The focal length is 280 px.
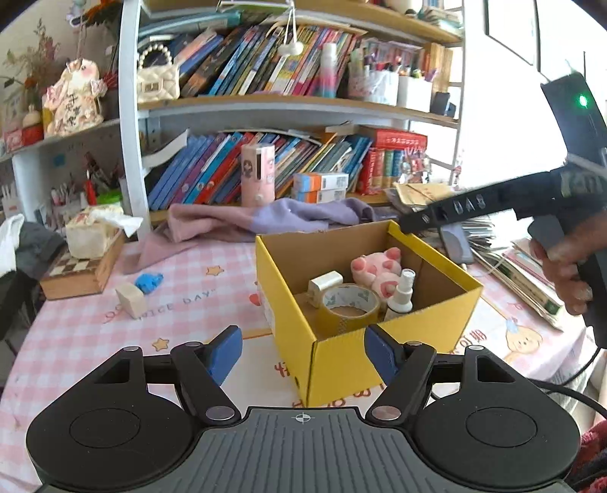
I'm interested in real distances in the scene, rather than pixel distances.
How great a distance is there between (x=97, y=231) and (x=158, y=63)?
1.354 feet

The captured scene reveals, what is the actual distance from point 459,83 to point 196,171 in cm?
85.9

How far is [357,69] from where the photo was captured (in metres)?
0.625

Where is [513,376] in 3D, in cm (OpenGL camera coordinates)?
(6.4, -3.5, -6.5)

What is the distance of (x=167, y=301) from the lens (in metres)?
0.446

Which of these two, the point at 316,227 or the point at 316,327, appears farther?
the point at 316,227

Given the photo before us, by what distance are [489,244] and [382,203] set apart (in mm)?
347

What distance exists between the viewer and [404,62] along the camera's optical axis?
2.186ft

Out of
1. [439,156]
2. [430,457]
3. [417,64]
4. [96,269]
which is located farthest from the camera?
[439,156]

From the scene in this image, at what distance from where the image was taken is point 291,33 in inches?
22.26

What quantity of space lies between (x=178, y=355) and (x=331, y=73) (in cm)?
76.2

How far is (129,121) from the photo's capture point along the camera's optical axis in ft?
1.597

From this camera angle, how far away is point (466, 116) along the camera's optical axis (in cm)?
73.5

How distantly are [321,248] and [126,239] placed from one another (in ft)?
1.718

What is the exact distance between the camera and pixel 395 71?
606mm

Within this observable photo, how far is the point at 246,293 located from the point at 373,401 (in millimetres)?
277

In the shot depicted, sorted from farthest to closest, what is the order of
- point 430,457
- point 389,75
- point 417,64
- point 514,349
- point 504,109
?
point 504,109
point 417,64
point 389,75
point 514,349
point 430,457

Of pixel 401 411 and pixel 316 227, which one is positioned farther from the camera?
pixel 316 227

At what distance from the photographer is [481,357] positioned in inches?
3.10

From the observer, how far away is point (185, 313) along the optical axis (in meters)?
0.423

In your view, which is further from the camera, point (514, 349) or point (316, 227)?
point (316, 227)

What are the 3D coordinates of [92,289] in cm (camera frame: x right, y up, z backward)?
(-40.7, -5.2, -43.0)

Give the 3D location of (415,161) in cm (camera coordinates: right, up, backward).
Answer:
(35.0, 31.8, -81.1)
